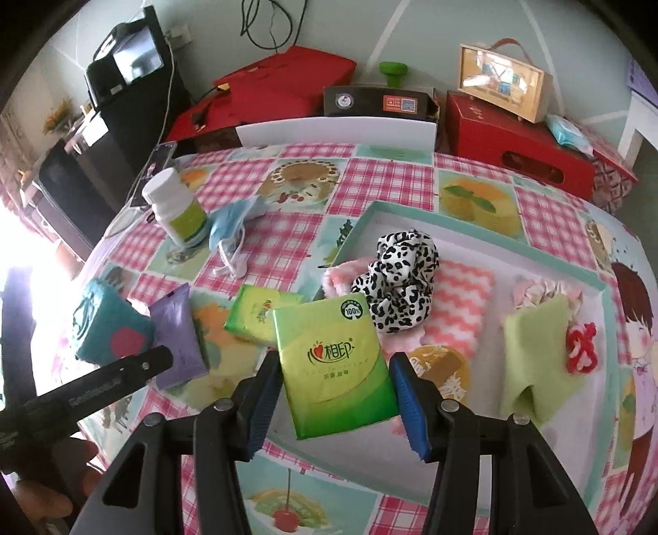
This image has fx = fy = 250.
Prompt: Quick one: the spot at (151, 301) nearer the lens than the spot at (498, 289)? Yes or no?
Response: No

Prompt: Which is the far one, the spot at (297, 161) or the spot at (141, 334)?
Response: spot at (297, 161)

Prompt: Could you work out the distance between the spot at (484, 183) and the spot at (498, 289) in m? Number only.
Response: 0.174

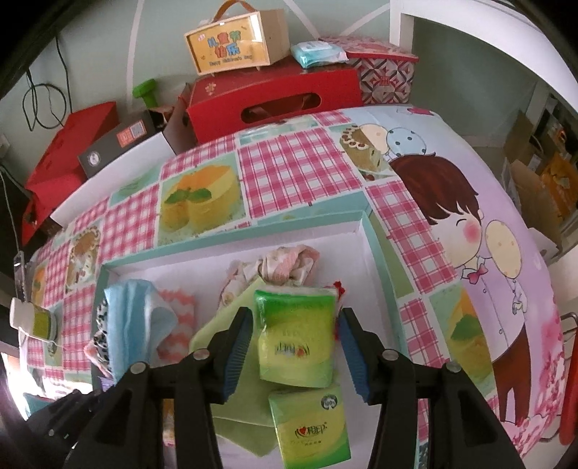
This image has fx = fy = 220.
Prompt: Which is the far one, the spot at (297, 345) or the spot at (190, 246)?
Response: spot at (190, 246)

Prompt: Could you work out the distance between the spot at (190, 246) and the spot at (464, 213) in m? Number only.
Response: 0.280

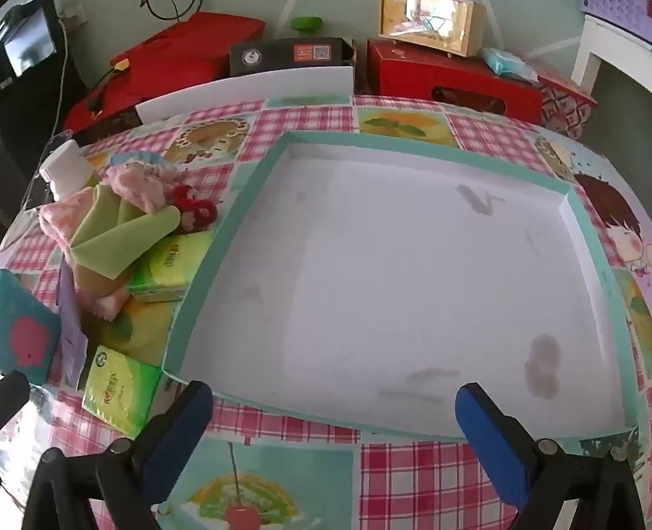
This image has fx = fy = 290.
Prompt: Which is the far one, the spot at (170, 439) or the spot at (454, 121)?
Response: spot at (454, 121)

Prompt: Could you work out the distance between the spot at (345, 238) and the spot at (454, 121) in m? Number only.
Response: 0.256

